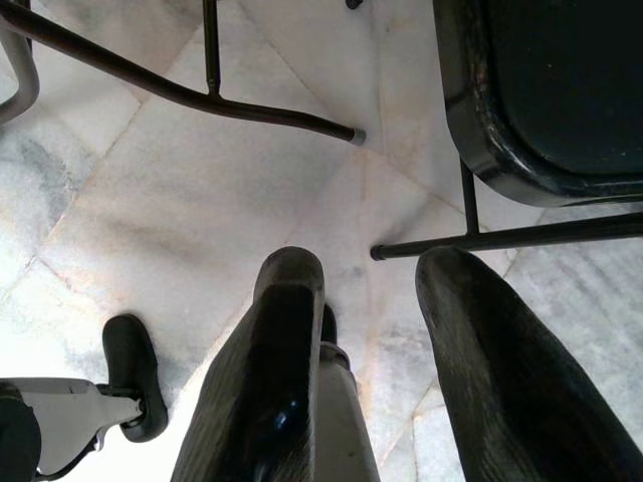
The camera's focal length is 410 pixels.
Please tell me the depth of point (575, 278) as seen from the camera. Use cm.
around 66.0 centimetres
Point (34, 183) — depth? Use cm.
around 64.2 centimetres
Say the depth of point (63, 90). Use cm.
around 64.3 centimetres
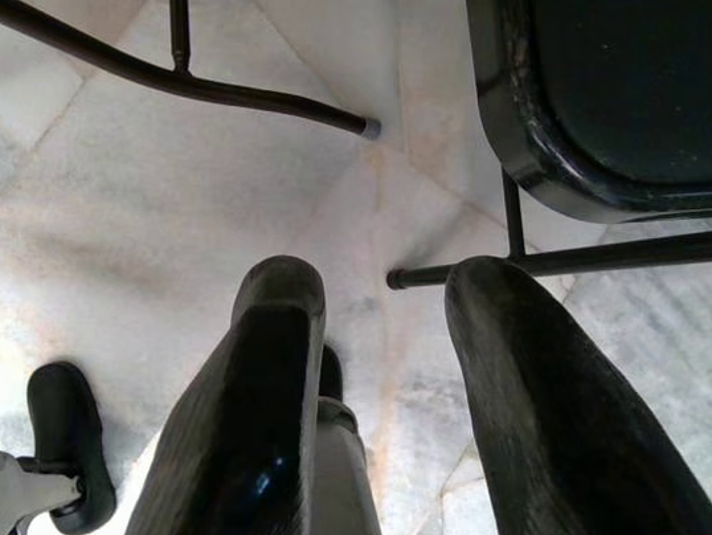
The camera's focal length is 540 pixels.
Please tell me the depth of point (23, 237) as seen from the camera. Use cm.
around 62.2 centimetres
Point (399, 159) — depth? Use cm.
around 65.3 centimetres
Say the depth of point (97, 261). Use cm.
around 62.6 centimetres
